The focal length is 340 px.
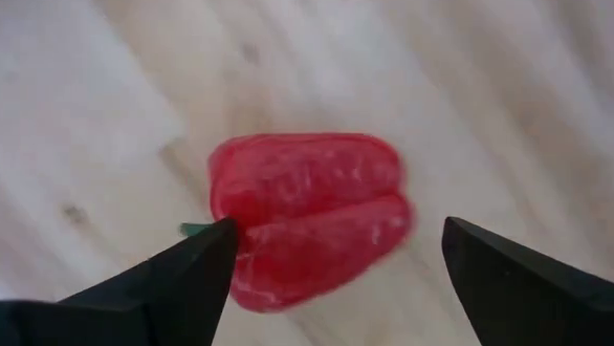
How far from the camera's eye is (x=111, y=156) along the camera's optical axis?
0.167m

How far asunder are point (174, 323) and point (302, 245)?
6.1 cm

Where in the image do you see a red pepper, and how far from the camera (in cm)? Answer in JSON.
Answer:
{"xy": [310, 217], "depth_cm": 12.6}

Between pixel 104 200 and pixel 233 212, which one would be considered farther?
pixel 104 200

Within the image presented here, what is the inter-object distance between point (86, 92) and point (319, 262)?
13.9 centimetres

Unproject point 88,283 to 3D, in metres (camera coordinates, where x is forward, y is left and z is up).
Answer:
(0.171, 0.111, -0.056)

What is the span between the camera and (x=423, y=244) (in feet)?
0.571

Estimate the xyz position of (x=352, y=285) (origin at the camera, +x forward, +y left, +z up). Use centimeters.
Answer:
(17.5, -2.4, -5.8)

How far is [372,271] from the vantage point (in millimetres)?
174

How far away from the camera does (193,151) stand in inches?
6.59

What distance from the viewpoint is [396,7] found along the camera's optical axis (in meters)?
0.164

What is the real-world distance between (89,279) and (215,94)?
4.47 inches

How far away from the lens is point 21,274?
0.559 ft

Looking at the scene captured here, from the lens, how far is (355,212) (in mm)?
131

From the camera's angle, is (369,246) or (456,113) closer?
(369,246)

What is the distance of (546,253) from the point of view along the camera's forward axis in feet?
0.577
